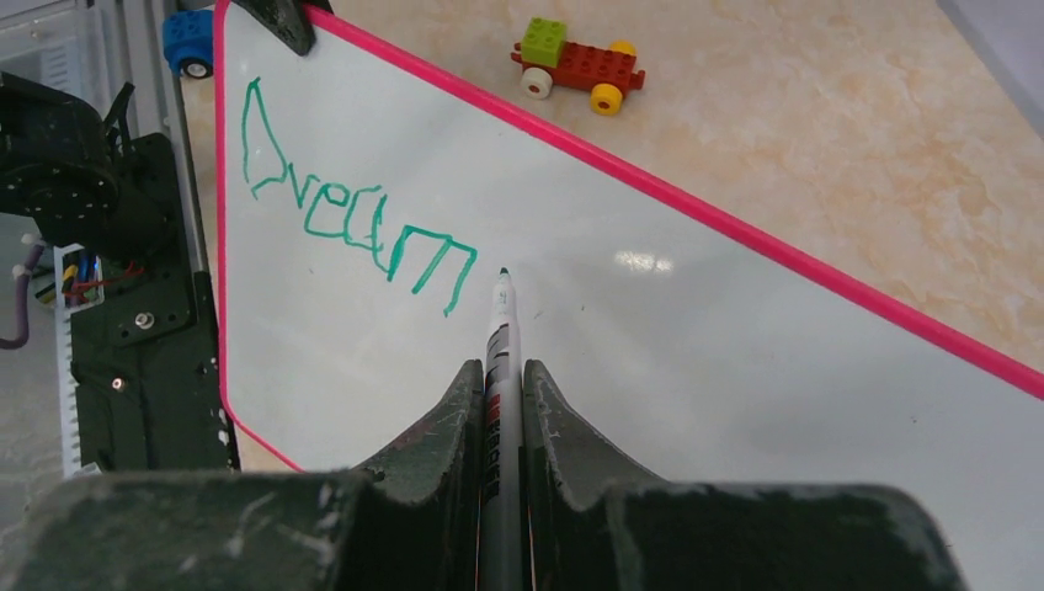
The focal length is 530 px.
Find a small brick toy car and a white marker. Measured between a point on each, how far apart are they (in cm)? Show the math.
Small brick toy car: pixel (559, 62), depth ≈ 46.1 cm
White marker: pixel (501, 541), depth ≈ 9.4 cm
Offset across the image ≈ 25.1 cm
Depth offset = 46.1 − 9.4 = 36.7 cm
Distance = √(offset across the image² + depth offset²) = √(25.1² + 36.7²) = 44.5 cm
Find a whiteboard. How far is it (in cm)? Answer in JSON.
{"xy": [741, 363], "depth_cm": 19.7}
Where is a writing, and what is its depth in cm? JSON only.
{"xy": [346, 227], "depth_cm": 25.6}
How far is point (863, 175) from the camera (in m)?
0.441
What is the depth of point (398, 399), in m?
0.291
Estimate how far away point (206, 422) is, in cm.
41.5
